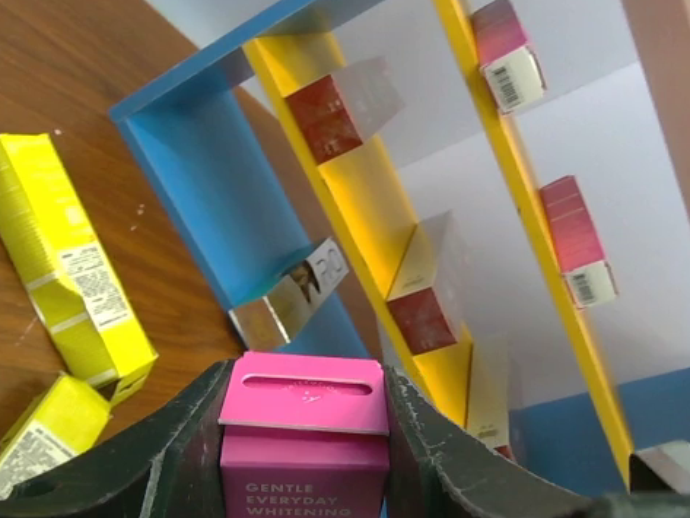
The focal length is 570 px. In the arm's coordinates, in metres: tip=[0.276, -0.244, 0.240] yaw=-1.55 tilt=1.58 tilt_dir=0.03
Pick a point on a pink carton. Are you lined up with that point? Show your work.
Pink carton: pixel (307, 448)
Going straight down, the gripper lands at: (309, 383)
Error right in the image: about -0.011 m
Error up in the image: about -0.025 m
Image right, in the arm's axes = (cos(yaw), sin(yaw)) = (cos(-1.55), sin(-1.55)) = (0.021, -1.000)
Image up, in the arm's axes = (-sin(yaw), cos(yaw)) = (1.000, 0.021)
Move = error right * image right + error up * image up = -0.011 * (0.021, -1.000) + (-0.025) * (1.000, 0.021) = (-0.025, 0.010) m
Target = tip + move = (0.276, -0.244) + (-0.025, 0.010) = (0.251, -0.234) m
Length of the move = sqrt((-0.025)^2 + 0.010^2) = 0.027 m
Lined up (within 0.02 m)? 0.027 >= 0.02, so no
